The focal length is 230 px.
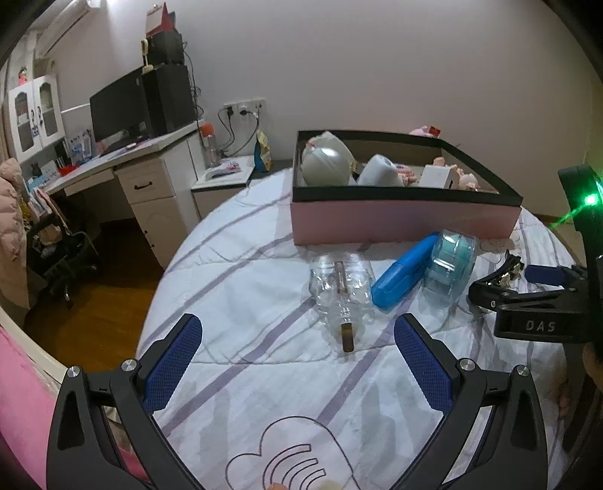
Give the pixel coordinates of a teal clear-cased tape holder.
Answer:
[449, 264]

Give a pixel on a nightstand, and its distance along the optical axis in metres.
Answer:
[222,181], 1.053 metres

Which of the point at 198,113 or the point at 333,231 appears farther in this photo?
the point at 198,113

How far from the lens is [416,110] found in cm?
106.9

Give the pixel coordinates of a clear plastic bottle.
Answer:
(340,289)

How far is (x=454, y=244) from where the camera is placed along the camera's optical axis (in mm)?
140

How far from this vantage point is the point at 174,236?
1.054 m

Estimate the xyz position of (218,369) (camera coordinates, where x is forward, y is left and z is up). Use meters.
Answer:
(0.126, 0.049, -0.076)

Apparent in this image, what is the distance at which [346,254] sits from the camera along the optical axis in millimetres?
198

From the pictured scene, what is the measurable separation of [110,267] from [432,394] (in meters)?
1.851

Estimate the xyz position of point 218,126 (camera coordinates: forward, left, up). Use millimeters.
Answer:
(1183, 455, 714)

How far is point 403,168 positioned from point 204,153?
1181 mm

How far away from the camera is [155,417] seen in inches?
3.76

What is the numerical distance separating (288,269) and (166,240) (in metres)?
1.104

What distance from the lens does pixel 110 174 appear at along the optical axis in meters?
0.799

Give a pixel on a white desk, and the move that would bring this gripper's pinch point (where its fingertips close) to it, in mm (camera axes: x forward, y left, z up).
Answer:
(151, 181), offset (720, 635, 328)

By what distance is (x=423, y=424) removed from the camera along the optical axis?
87 mm

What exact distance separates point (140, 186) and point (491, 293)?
1167 millimetres

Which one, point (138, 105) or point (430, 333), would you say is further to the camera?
point (138, 105)

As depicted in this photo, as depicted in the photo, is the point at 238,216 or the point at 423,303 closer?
the point at 423,303

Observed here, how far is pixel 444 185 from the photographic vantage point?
22.6cm

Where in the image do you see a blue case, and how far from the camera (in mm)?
[405, 273], 157 mm

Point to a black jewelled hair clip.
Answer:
(506,269)
